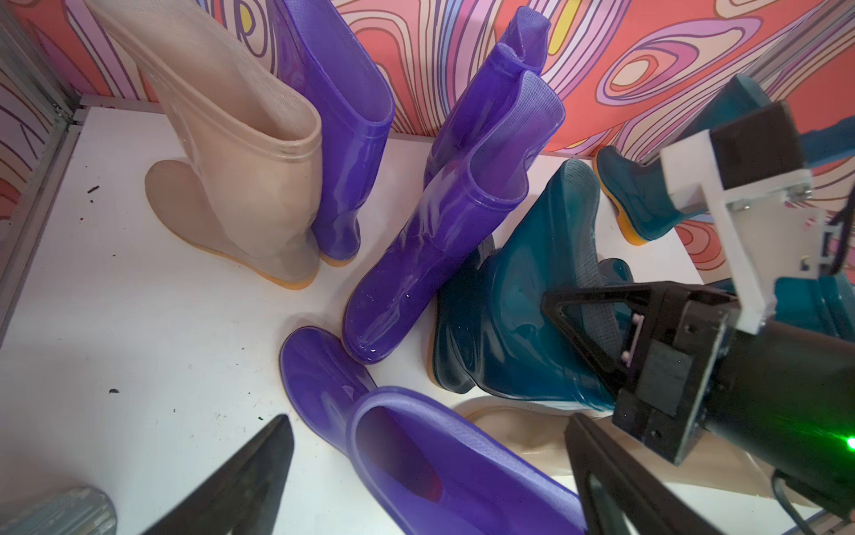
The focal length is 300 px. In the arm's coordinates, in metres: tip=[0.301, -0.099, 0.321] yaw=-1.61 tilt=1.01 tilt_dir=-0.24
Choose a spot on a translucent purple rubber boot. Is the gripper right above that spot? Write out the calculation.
Translucent purple rubber boot: at (327, 67)
Spot straight below the gripper: (348, 439)
Error right in the image ≈ -0.063 m
Error up in the image ≈ 0.211 m
Image right, in the arm's axes = (cos(yaw), sin(yaw)) = (cos(-1.61), sin(-1.61)) = (-0.039, -0.999)
Image up, in the arm's axes = (-sin(yaw), cos(yaw)) = (0.999, -0.039)
Move = error right × image right + error up × image up = -0.063 × (-0.039, -0.999) + 0.211 × (0.999, -0.039) = (0.213, 0.055) m
Goal = tip + move = (0.301, -0.099) + (0.213, 0.055) = (0.514, -0.044) m
Length of the move = √(0.213² + 0.055²) = 0.220 m
Lined up (within 0.02 m)? 0.220 ≥ 0.02, so no
